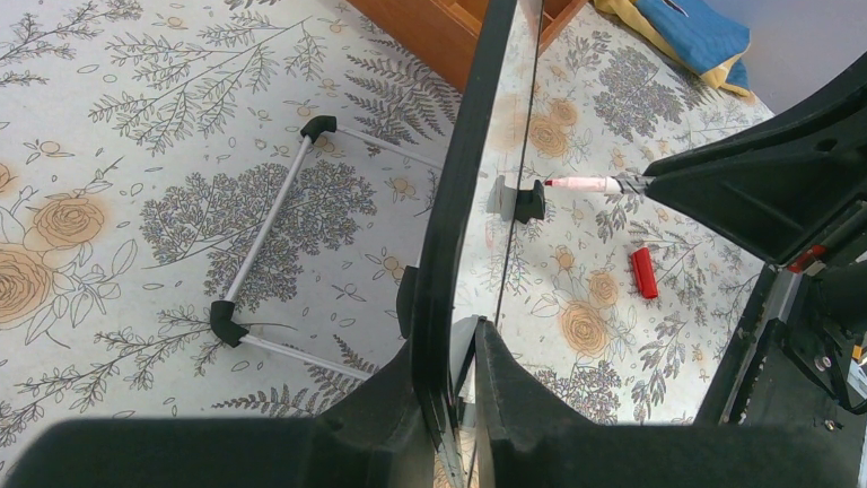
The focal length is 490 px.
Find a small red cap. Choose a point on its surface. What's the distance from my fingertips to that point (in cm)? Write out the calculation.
Where the fingertips would meet: pixel (456, 330), depth ≈ 14.9 cm
Small red cap: pixel (642, 256), depth ≈ 38.8 cm
Ahead = object depth - fingertip depth = 38.8 - 14.9 = 23.9 cm
Right of the fingertips ≈ 14.6 cm
Down from the fingertips ≈ -2.8 cm
Total distance = √(ahead² + right² + down²) = √(23.9² + 14.6² + (-2.8)²) = 28.1 cm
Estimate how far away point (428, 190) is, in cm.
33.6
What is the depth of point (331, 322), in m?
0.270
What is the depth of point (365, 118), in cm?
33.8
